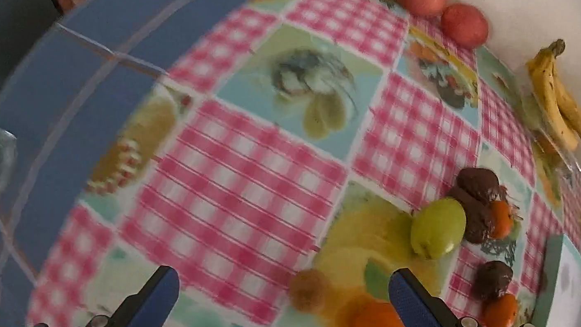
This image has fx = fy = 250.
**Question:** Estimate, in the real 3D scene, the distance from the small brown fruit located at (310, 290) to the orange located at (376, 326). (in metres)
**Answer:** Approx. 0.048m

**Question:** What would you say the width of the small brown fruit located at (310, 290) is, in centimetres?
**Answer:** Approx. 2.2cm

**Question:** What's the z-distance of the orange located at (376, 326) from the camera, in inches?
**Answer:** Approx. 5.1in

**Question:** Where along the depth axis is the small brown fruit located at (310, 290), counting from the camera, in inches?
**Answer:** Approx. 5.3in

